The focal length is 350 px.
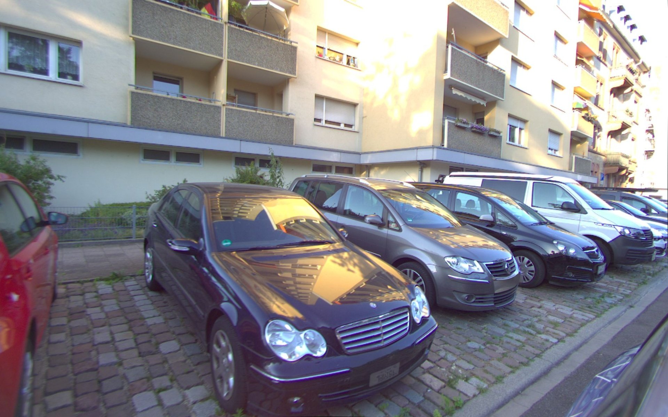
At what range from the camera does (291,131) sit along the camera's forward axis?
13.7 meters

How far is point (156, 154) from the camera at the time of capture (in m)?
11.5

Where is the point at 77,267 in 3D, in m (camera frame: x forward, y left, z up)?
(5.10, 3.72, -0.90)

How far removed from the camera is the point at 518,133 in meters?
18.1

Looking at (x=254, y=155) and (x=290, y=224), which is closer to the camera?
(x=290, y=224)

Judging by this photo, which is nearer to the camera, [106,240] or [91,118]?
[106,240]

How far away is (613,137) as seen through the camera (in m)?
28.6

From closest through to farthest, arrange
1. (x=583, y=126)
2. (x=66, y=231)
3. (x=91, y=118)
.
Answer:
(x=66, y=231)
(x=91, y=118)
(x=583, y=126)

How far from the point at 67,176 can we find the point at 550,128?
75.2ft

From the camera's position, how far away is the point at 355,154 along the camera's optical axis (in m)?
15.2

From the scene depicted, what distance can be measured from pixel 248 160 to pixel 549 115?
1745cm

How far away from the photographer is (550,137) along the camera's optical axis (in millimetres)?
20092

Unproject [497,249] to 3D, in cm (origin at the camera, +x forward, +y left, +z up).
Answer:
(444, -216, -55)

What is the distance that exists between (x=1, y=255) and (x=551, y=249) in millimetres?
6503

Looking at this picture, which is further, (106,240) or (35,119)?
(35,119)

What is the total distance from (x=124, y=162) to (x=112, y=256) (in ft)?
20.2

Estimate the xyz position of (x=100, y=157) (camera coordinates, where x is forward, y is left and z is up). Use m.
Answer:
(10.56, 7.02, 1.38)

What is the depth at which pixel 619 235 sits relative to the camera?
6.96m

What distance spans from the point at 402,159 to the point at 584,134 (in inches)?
743

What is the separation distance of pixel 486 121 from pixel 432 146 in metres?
5.80

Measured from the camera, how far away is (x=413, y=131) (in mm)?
13948

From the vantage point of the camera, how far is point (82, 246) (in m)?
6.51

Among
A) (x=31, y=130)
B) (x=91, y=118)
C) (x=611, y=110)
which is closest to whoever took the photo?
(x=31, y=130)
